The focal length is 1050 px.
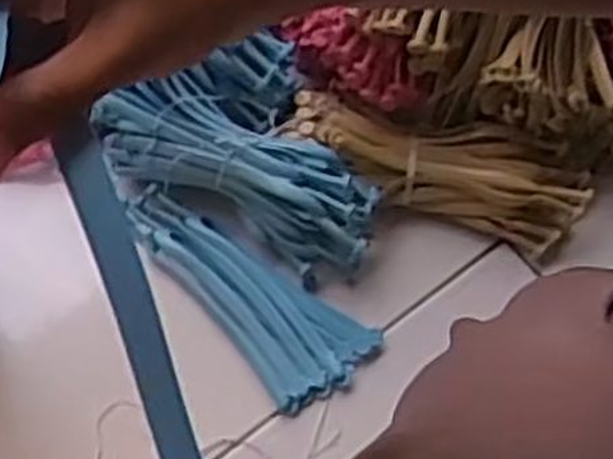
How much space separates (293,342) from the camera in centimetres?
72.8

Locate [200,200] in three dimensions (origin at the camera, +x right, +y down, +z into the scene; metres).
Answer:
(-0.076, -0.020, 0.754)

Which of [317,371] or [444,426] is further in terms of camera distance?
[317,371]

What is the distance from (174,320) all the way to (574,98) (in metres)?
0.31

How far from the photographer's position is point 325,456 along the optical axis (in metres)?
0.70

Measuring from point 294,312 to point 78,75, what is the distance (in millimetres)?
492

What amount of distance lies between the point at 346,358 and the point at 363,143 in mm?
153

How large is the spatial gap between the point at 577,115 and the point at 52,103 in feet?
1.80

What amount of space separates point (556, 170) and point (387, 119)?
0.12 m

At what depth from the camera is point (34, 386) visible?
737 millimetres

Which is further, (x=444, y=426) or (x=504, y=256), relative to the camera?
(x=504, y=256)

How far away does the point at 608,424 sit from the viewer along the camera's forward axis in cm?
30.3

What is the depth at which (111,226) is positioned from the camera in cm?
26.5

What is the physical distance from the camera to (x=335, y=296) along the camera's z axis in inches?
29.44

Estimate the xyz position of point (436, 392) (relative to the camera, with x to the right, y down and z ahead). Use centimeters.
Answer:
(4.2, 5.3, 34.3)

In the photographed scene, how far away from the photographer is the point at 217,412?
0.70 m

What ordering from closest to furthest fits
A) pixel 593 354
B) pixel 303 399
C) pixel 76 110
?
pixel 76 110 → pixel 593 354 → pixel 303 399

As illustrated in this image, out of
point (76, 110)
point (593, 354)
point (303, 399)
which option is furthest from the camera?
point (303, 399)

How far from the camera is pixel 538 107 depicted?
724 millimetres

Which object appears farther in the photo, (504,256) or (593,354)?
(504,256)

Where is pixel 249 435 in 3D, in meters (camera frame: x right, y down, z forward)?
(-0.039, 0.139, 0.700)

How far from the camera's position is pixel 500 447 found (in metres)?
0.31

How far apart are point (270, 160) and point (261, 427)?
0.18 m
